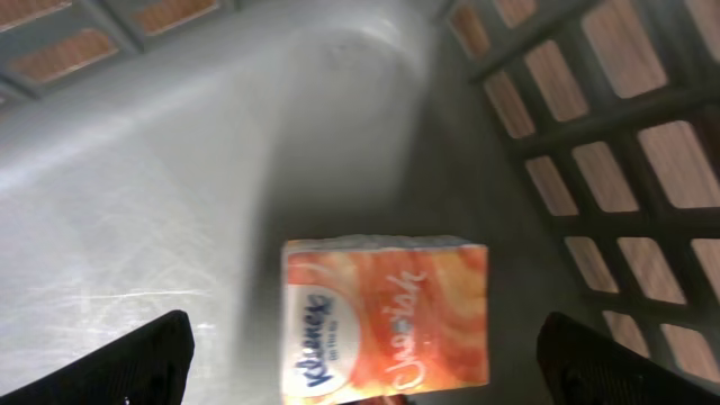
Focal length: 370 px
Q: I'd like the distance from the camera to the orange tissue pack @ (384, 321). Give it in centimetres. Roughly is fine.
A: 12
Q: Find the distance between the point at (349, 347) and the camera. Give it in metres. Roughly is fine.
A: 0.12
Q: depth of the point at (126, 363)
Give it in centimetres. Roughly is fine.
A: 7
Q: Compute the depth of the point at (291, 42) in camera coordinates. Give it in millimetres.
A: 144
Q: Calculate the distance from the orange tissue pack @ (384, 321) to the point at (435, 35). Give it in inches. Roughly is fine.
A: 4
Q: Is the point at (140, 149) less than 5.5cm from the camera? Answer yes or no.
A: no
